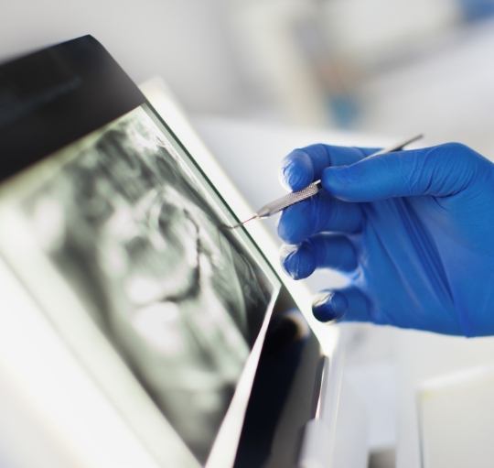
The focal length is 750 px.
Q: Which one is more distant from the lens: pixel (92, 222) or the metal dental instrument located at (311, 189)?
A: Looks like the metal dental instrument located at (311, 189).
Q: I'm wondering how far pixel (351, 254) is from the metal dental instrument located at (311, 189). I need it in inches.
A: It's about 3.4 inches.
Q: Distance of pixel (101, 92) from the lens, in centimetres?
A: It's about 33.5 centimetres away.
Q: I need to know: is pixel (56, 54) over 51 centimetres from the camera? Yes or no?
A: No
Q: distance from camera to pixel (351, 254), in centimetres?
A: 46.4 centimetres, roughly.
